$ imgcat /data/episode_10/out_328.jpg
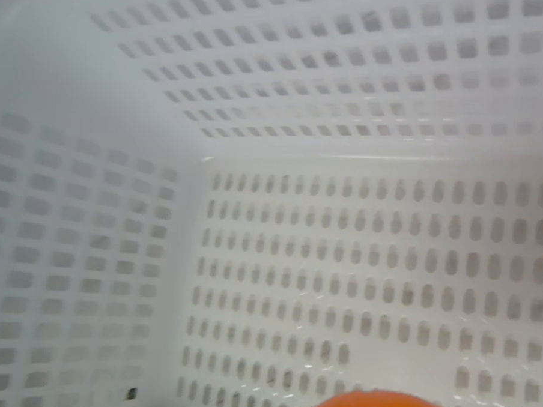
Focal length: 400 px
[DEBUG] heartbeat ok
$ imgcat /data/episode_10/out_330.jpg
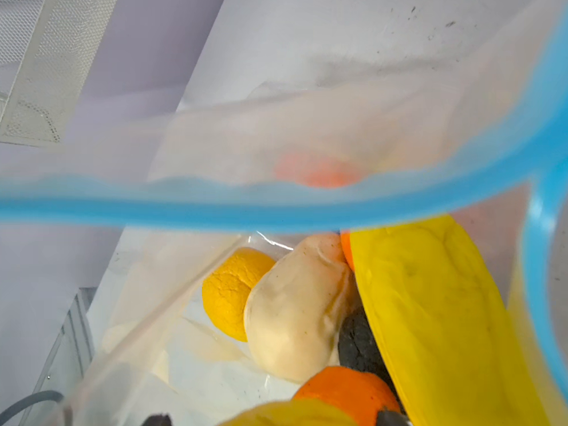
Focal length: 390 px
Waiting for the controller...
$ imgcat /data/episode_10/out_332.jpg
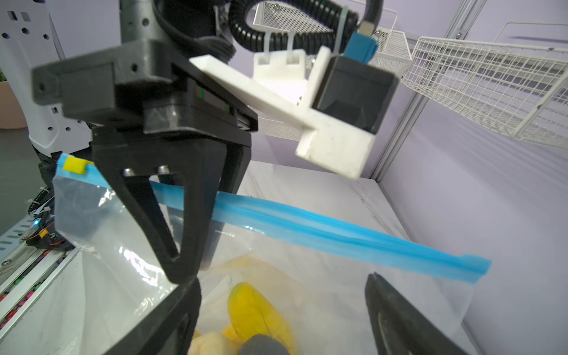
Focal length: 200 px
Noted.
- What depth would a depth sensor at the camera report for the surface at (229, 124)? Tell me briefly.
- The surface at (229, 124) sits 11.3 cm from the camera.
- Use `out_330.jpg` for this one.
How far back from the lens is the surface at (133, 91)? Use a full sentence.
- The camera sees the surface at (133, 91) at a depth of 51.5 cm.
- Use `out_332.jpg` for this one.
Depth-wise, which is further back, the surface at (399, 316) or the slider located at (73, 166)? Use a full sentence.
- Of the surface at (399, 316) and the slider located at (73, 166), the more remote from the camera is the slider located at (73, 166).
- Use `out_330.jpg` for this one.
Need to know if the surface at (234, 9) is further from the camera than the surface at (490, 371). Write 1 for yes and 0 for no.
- 1
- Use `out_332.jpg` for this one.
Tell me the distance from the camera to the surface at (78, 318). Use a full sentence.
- Seen from the camera, the surface at (78, 318) lies at a depth of 28.0 cm.
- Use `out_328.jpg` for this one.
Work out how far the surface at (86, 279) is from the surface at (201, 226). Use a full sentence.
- As the crow flies, the surface at (86, 279) to the surface at (201, 226) is 6.2 cm.
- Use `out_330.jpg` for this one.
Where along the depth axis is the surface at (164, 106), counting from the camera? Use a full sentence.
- The z-distance from the camera to the surface at (164, 106) is 54.4 cm.
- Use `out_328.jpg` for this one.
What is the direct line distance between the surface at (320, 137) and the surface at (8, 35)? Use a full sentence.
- In the real scene, the surface at (320, 137) and the surface at (8, 35) are separated by 13.4 cm, point to point.
